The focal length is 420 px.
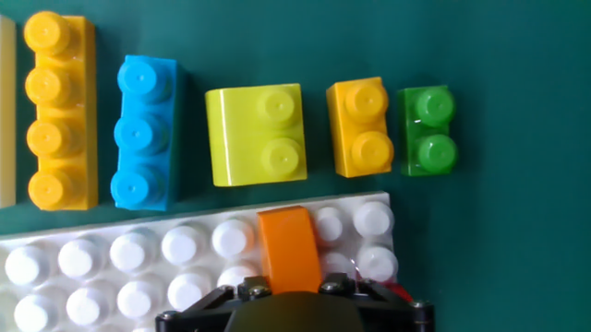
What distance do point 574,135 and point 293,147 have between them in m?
0.23

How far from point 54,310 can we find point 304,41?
250mm

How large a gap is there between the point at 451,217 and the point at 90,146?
27.0 cm

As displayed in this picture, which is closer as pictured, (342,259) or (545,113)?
(342,259)

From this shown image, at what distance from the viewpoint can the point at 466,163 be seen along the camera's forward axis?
32.3cm

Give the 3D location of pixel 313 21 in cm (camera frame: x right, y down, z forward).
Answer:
(1.1, -11.0, 30.6)

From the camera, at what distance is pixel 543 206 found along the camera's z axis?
331 millimetres

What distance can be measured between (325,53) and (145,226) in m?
0.18

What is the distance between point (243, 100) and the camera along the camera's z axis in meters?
0.27

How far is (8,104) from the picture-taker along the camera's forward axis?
0.28 metres

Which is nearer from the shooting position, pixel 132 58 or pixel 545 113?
pixel 132 58

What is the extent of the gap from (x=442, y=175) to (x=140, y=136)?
21.9 centimetres

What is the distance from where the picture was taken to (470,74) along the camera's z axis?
0.32 meters

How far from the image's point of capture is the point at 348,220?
28.4cm

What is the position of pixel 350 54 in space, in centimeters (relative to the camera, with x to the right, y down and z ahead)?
(3.8, -8.7, 31.0)

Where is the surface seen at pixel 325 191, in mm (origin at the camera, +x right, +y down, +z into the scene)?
(20, 15, 316)

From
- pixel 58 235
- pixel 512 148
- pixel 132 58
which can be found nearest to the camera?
pixel 132 58

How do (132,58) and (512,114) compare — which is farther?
(512,114)

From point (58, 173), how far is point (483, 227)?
0.31m

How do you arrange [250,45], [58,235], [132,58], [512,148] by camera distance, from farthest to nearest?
[512,148] → [250,45] → [58,235] → [132,58]

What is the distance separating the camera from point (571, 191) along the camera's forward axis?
33.2 cm

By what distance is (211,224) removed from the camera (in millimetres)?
283

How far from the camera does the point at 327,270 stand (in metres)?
0.26
